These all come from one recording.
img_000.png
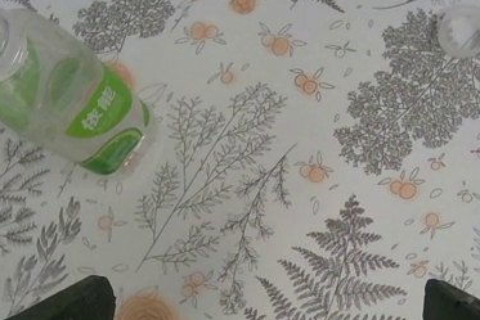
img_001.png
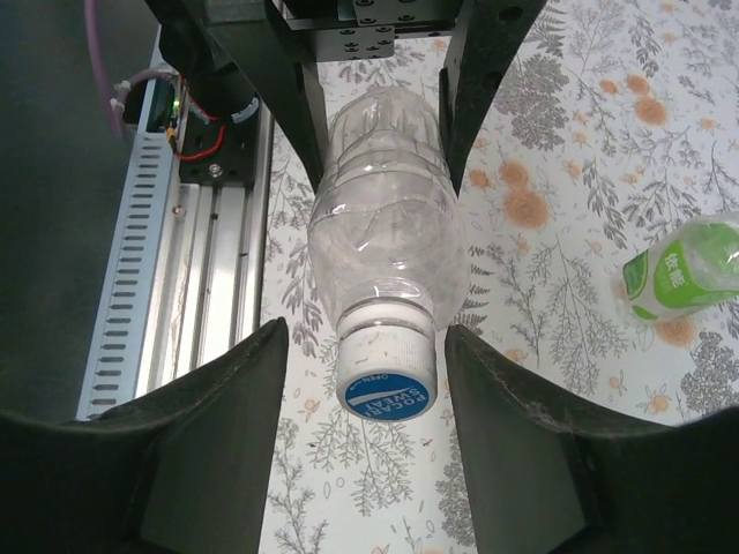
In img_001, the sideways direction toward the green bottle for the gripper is right.
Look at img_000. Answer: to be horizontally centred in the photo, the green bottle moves right.
